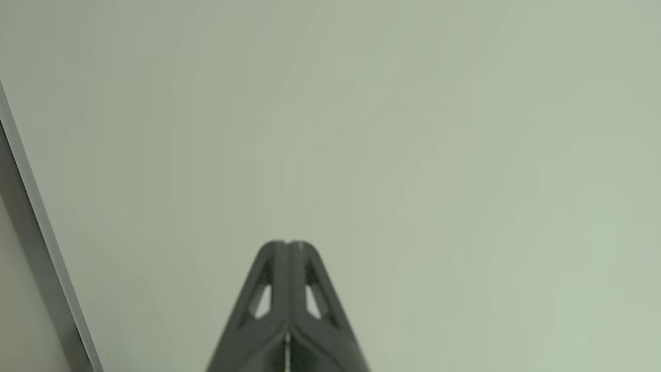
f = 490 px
Q1. How far back from the lens is pixel (x=552, y=88)?
A1. 0.60 m

Q2. What's the depth to pixel (x=381, y=143)?
A2. 0.64 m

Q3. Of pixel (x=203, y=272) and pixel (x=462, y=135), which lies nearer to the camera?
A3. Pixel (x=462, y=135)

Q4. Give me the depth of pixel (x=164, y=218).
A4. 0.69 m

